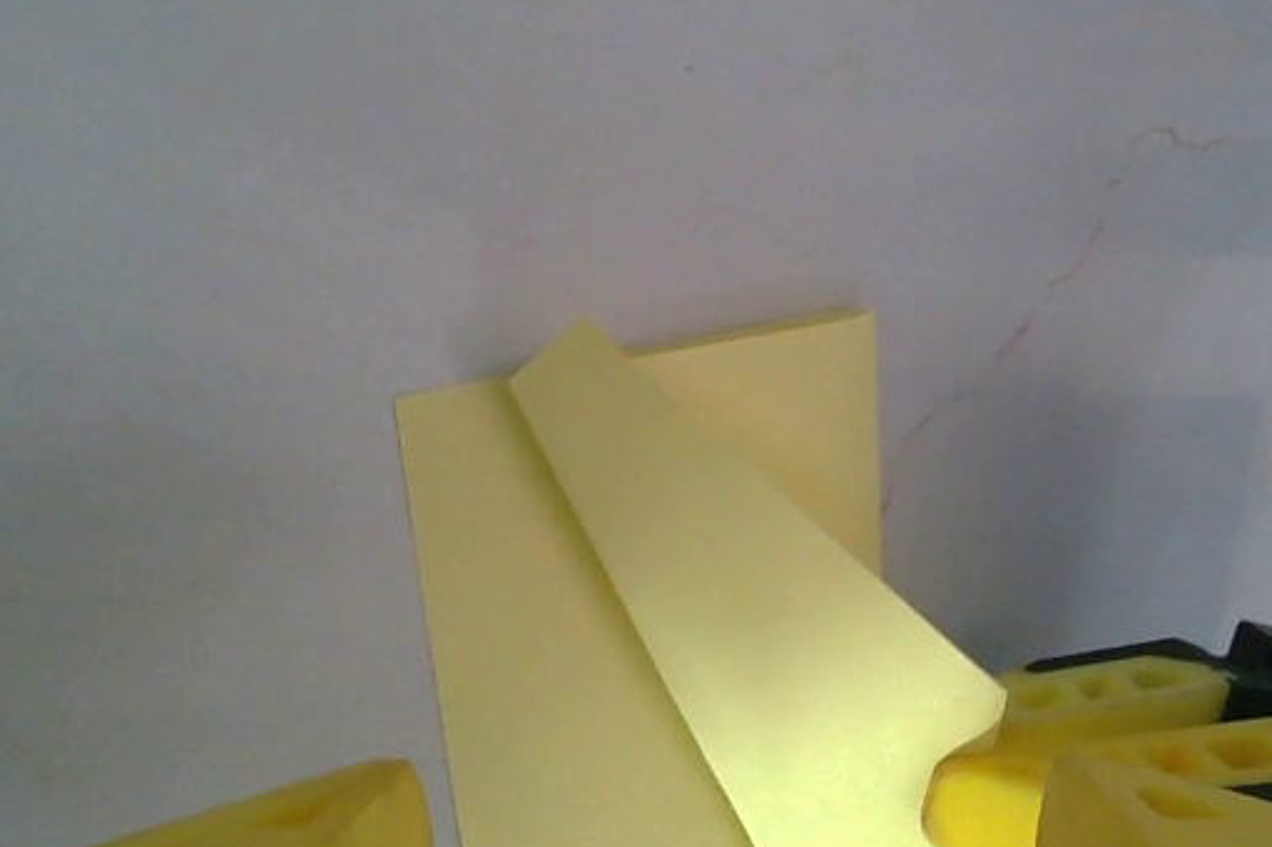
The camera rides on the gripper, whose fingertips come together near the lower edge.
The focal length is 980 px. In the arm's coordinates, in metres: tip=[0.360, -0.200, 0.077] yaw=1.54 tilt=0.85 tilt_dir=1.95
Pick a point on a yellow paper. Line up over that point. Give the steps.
Yellow paper: pixel (822, 701)
Spot straight below the gripper: (423, 661)
Error right in the image ~ 0.064 m
Error up in the image ~ -0.020 m
Image right, in the arm's axes = (cos(yaw), sin(yaw)) = (cos(1.54), sin(1.54)) = (0.031, 1.000)
Image up, in the arm's axes = (-sin(yaw), cos(yaw)) = (-1.000, 0.031)
Move = error right * image right + error up * image up = 0.064 * (0.031, 1.000) + (-0.020) * (-1.000, 0.031) = (0.022, 0.063) m
Target = tip + move = (0.360, -0.200) + (0.022, 0.063) = (0.382, -0.137) m
Distance to move = sqrt(0.022**2 + 0.063**2) = 0.067 m
Already lined up (within 0.02 m)? 0.067 >= 0.02, so no
